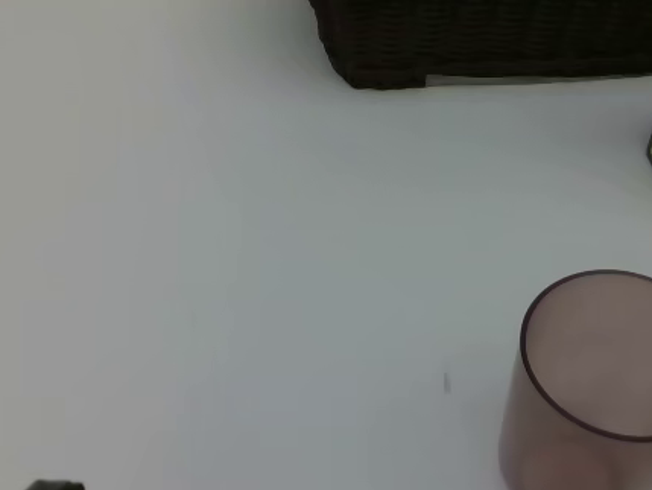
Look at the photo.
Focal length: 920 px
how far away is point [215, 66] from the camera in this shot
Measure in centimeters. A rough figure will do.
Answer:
56cm.
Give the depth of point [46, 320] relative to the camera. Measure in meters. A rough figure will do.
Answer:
0.43m.
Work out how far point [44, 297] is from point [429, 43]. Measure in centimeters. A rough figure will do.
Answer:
24cm.
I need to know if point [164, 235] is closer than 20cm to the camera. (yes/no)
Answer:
No.
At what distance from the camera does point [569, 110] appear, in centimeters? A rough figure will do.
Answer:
53cm.
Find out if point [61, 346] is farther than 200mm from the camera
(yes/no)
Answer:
Yes.
